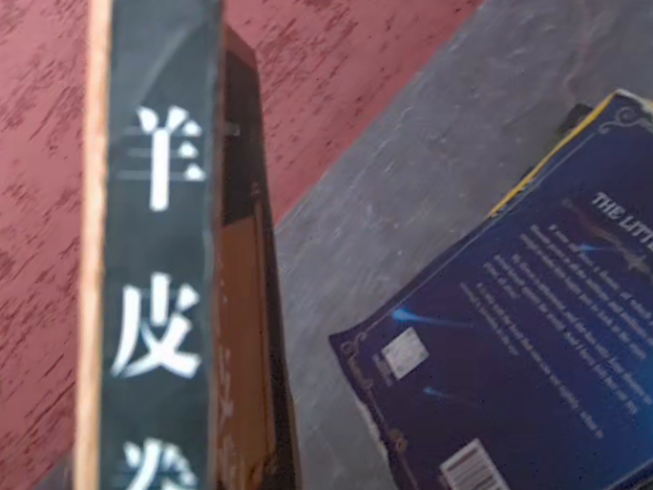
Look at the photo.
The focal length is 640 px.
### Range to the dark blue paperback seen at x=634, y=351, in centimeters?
33.9

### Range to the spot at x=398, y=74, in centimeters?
65.3

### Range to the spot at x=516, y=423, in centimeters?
35.4

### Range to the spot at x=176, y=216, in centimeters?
5.5

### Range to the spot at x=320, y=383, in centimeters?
51.8

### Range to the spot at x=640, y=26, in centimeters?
50.8

